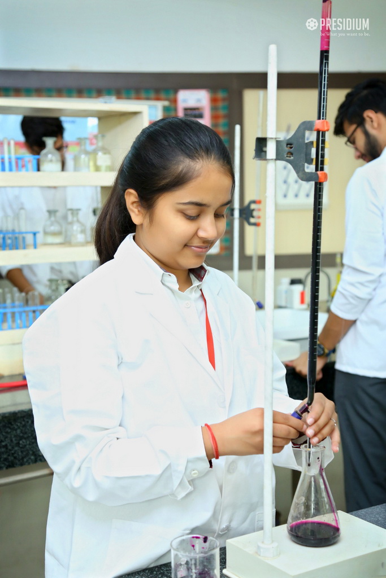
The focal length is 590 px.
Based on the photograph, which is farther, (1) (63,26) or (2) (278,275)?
(2) (278,275)

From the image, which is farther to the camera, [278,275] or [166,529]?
[278,275]

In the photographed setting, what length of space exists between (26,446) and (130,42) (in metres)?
2.26

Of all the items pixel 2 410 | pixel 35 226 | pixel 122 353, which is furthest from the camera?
pixel 35 226

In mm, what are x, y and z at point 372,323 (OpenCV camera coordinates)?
(668, 130, 2217)

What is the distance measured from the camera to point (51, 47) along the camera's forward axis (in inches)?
123

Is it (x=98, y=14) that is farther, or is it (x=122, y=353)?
(x=98, y=14)

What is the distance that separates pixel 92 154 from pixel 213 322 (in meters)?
1.42

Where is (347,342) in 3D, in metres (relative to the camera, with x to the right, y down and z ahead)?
(0.59, 0.20, 2.28)

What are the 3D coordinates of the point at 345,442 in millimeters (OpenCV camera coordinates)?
(583, 587, 2273)

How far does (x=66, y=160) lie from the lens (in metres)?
2.73

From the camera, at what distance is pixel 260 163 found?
3.44 metres

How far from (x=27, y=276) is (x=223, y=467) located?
2.16 metres

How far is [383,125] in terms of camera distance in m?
2.15

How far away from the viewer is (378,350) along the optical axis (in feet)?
7.14

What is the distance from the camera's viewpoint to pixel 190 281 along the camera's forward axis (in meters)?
1.20

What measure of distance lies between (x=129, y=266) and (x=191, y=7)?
2.69 metres

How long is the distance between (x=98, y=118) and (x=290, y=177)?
1.38 m

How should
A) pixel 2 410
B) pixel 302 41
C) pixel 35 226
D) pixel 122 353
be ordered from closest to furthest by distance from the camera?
pixel 122 353 < pixel 2 410 < pixel 35 226 < pixel 302 41

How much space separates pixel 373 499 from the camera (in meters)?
2.21

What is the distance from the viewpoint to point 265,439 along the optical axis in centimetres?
86

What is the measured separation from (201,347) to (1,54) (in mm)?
2553

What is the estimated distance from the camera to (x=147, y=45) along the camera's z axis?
3275 millimetres
